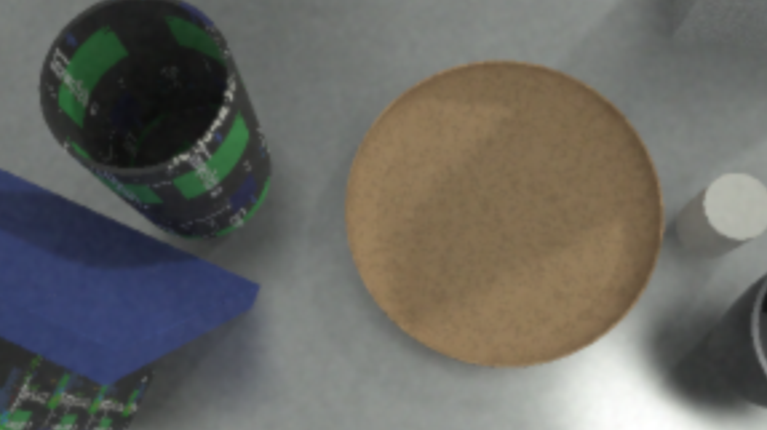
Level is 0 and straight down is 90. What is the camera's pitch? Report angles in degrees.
75
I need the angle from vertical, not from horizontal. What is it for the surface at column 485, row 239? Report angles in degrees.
90
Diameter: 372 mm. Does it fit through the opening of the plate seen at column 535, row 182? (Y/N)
N
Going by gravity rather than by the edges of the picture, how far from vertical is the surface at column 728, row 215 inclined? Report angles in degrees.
89
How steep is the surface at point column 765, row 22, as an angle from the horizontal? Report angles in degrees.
90
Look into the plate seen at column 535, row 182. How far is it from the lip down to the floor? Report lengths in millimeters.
17
